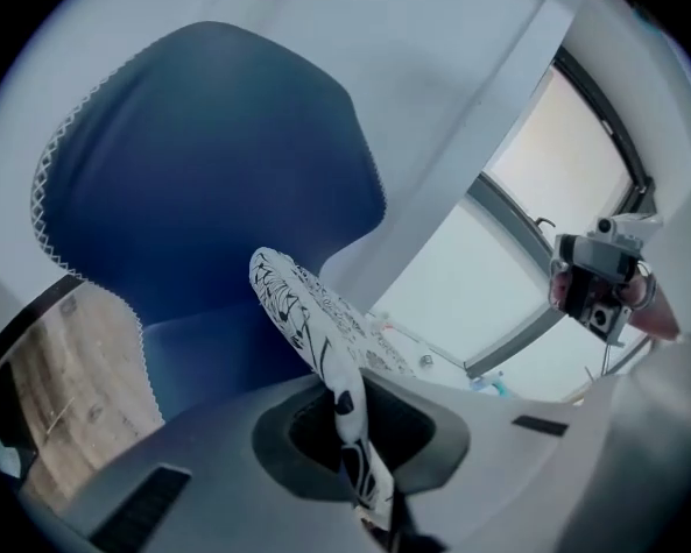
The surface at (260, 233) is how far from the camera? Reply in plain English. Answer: The surface at (260, 233) is at a depth of 23.9 centimeters.
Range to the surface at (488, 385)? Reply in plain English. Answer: The surface at (488, 385) sits 79.1 centimeters from the camera.
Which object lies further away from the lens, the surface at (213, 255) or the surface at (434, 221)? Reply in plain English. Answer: Comparing the surface at (434, 221) and the surface at (213, 255), the more distant object is the surface at (434, 221).
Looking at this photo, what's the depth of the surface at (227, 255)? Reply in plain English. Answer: The distance between the lens and the surface at (227, 255) is 21.8 centimeters.
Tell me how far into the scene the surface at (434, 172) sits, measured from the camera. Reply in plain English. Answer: Measured from the camera, the surface at (434, 172) is 35.7 centimeters away.
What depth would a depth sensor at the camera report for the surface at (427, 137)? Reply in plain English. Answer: Along the camera's viewing axis, the surface at (427, 137) is 32.7 centimeters out.
